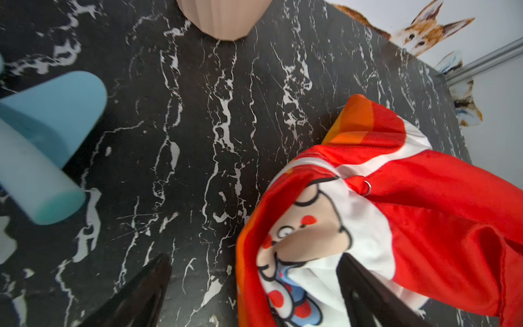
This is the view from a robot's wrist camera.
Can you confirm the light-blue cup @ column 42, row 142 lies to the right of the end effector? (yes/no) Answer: No.
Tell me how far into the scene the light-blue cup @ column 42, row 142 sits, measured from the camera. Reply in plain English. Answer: The photo places the light-blue cup @ column 42, row 142 at a depth of 14 centimeters.
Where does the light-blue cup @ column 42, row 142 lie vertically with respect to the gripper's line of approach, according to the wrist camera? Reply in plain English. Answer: The end-effector-frame vertical offset from the gripper line to the light-blue cup @ column 42, row 142 comes out to 4 centimeters up.
